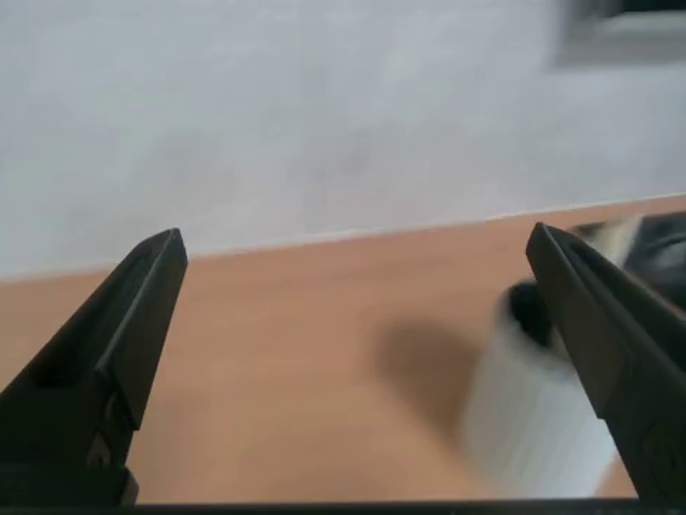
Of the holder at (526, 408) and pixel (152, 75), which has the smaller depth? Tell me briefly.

The holder at (526, 408), it seems.

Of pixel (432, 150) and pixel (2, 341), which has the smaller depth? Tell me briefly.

Pixel (2, 341), it seems.

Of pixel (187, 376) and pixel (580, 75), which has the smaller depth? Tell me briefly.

Pixel (187, 376), it seems.

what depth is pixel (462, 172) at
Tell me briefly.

Around 95.9 centimeters.

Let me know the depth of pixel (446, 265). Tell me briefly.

Maybe 85.8 centimeters.

